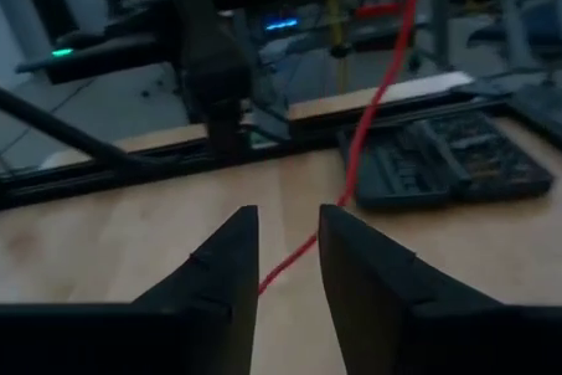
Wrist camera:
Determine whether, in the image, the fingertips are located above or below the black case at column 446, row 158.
Below
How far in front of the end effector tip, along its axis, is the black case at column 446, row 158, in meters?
0.291 meters
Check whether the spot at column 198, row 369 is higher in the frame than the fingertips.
No
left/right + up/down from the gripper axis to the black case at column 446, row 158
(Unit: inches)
Right 7.5 inches, then down 3.8 inches
